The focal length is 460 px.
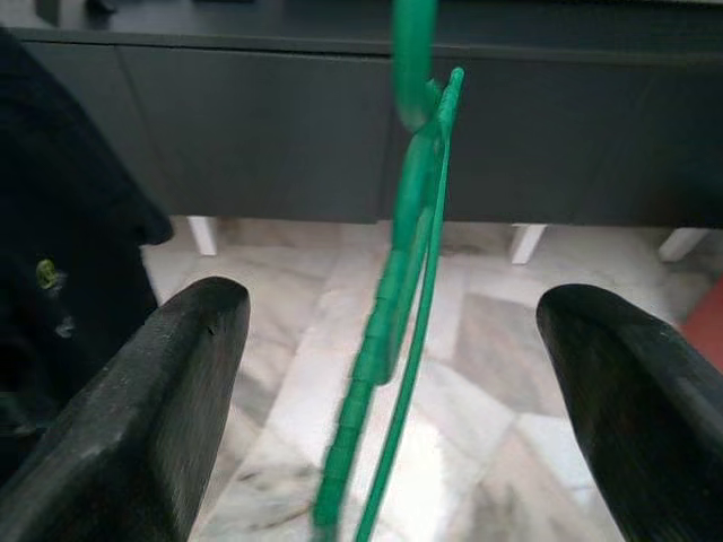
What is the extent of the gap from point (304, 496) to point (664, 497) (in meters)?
0.810

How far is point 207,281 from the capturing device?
0.308 feet

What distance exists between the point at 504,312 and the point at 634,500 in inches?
39.16

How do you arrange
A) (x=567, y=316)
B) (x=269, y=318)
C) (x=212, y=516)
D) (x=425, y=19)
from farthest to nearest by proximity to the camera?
(x=269, y=318) → (x=212, y=516) → (x=567, y=316) → (x=425, y=19)

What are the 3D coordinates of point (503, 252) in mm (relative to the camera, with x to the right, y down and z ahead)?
(337, -43, 1134)

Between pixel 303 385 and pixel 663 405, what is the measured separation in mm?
878

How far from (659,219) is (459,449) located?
1.902 ft

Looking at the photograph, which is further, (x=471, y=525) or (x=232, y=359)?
(x=471, y=525)

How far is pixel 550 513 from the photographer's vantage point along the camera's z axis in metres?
0.781

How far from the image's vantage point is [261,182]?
813mm

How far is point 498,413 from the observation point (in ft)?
2.893

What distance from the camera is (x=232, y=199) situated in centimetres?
84.1

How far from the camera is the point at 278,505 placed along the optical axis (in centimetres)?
76.4

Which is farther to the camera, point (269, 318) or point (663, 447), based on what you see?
point (269, 318)

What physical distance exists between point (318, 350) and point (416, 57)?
35.87 inches

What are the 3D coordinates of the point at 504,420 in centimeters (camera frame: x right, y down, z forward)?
(26.3, 29.1, 87.5)

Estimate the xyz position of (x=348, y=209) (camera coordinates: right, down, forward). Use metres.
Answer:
(-0.035, -0.112, 0.850)

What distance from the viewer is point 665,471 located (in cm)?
6.2

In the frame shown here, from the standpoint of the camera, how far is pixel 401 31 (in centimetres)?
6.2

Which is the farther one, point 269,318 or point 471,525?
point 269,318

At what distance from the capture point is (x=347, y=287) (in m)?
1.049

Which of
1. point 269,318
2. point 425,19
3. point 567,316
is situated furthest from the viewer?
point 269,318

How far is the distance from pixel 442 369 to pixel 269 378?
1.144 ft
